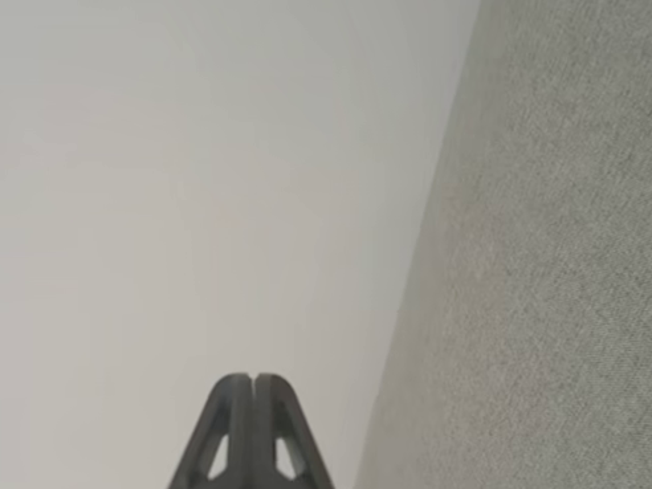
the surface at [643, 459]-the surface at [566, 138] closer to camera = The surface at [643, 459]
depth to the surface at [509, 320] = 289 millimetres
the surface at [549, 194]/the surface at [471, 391] farther from lens = The surface at [471, 391]
foreground pick, the surface at [485, 437] vs the surface at [627, 17] = The surface at [627, 17]
straight-line distance the surface at [643, 459] to the surface at [566, 138] = 115 millimetres
direct distance the surface at [471, 391]–the surface at [485, 437] = 28 millimetres
